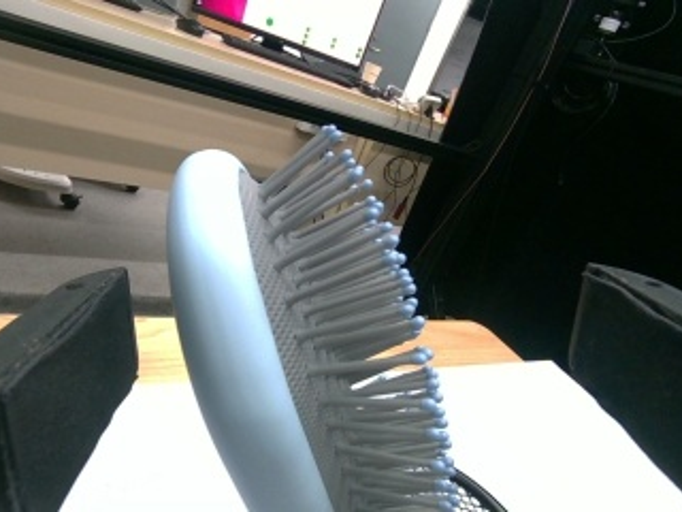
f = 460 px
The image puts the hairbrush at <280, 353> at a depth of 0.07 meters.
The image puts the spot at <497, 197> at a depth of 1.41 meters.
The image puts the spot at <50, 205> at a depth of 1.58 meters.
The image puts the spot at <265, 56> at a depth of 1.41 meters.
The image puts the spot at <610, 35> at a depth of 1.25 meters.
